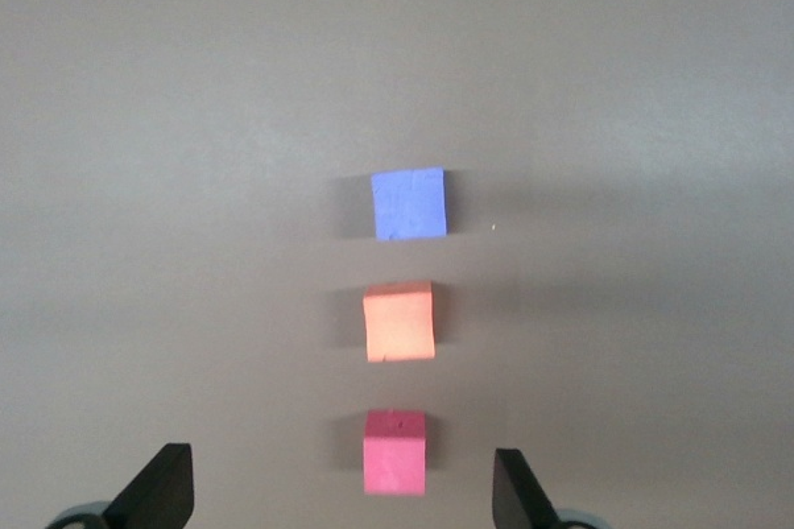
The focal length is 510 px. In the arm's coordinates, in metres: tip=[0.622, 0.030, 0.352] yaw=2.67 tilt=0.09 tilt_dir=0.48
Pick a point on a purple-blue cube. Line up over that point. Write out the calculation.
Purple-blue cube: pixel (408, 202)
Spot straight below the gripper: (383, 297)
Gap right in the picture ≈ 0.022 m
Gap up in the picture ≈ 0.084 m
Picture right, in the arm's axes = (cos(yaw), sin(yaw)) = (cos(2.67), sin(2.67)) = (-0.891, 0.454)
Picture up, in the arm's axes = (-sin(yaw), cos(yaw)) = (-0.454, -0.891)
Move = gap right × picture right + gap up × picture up = 0.022 × (-0.891, 0.454) + 0.084 × (-0.454, -0.891) = (-0.058, -0.065) m
New position = tip + move = (0.622, 0.030) + (-0.058, -0.065) = (0.564, -0.035) m
Length of the move = √((-0.058)² + (-0.065)²) = 0.087 m
Lined up before the move (within 0.02 m)? 0.087 ≥ 0.02, so no
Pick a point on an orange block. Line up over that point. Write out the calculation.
Orange block: pixel (400, 321)
Spot straight below the gripper: (383, 297)
Gap right in the picture ≈ 0.014 m
Gap up in the picture ≈ -0.022 m
Picture right, in the arm's axes = (cos(yaw), sin(yaw)) = (cos(2.67), sin(2.67)) = (-0.891, 0.454)
Picture up, in the arm's axes = (-sin(yaw), cos(yaw)) = (-0.454, -0.891)
Move = gap right × picture right + gap up × picture up = 0.014 × (-0.891, 0.454) + (-0.022) × (-0.454, -0.891) = (-0.002, 0.026) m
New position = tip + move = (0.622, 0.030) + (-0.002, 0.026) = (0.620, 0.056) m
Length of the move = √((-0.002)² + 0.026²) = 0.026 m
Lined up before the move (within 0.02 m)? 0.026 ≥ 0.02, so no
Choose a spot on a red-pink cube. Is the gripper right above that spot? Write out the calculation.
Red-pink cube: pixel (395, 450)
Spot straight below the gripper: (383, 297)
Gap right in the picture ≈ 0.008 m
Gap up in the picture ≈ -0.152 m
Picture right, in the arm's axes = (cos(yaw), sin(yaw)) = (cos(2.67), sin(2.67)) = (-0.891, 0.454)
Picture up, in the arm's axes = (-sin(yaw), cos(yaw)) = (-0.454, -0.891)
Move = gap right × picture right + gap up × picture up = 0.008 × (-0.891, 0.454) + (-0.152) × (-0.454, -0.891) = (0.062, 0.139) m
New position = tip + move = (0.622, 0.030) + (0.062, 0.139) = (0.684, 0.169) m
Length of the move = √(0.062² + 0.139²) = 0.152 m
Lined up (within 0.02 m)? 0.152 ≥ 0.02, so no
